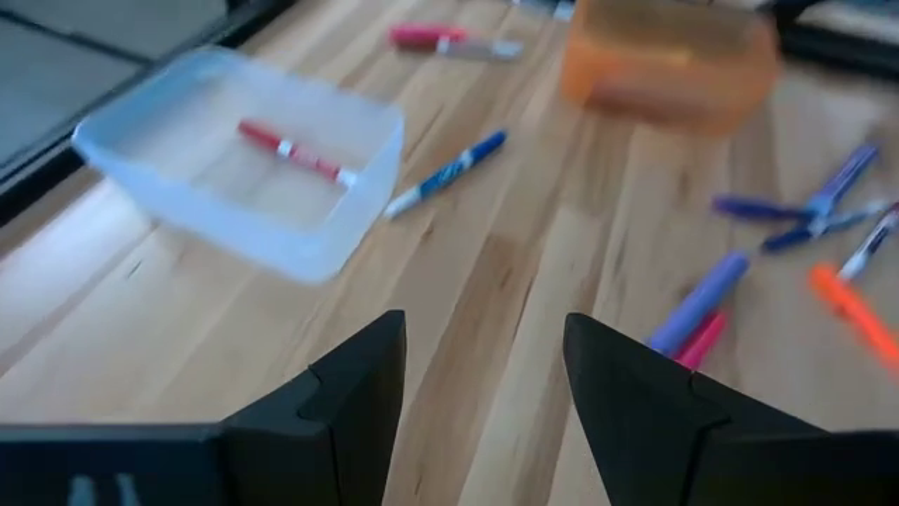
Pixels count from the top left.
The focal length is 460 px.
Q: Which do the jaws come closer to, the red marker at [267, 139] or the purple marker at [669, 338]?
1. the purple marker 2. the red marker
A: 1. the purple marker
